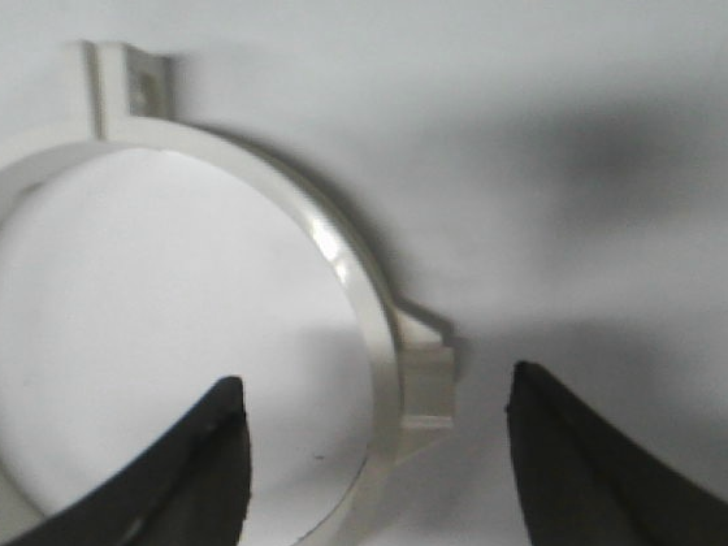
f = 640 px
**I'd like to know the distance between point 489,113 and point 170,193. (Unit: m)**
About 0.080 meters, straight-line.

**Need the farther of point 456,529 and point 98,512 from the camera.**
point 456,529

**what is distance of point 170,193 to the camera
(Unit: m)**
Somewhere near 0.160 meters.

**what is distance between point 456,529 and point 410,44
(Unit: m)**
0.116 meters

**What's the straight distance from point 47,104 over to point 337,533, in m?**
It comes to 0.125 meters.

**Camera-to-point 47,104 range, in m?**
0.162 meters or so.

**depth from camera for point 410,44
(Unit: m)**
The camera is 0.147 meters from point 410,44.

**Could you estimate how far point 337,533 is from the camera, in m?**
Around 0.144 meters.

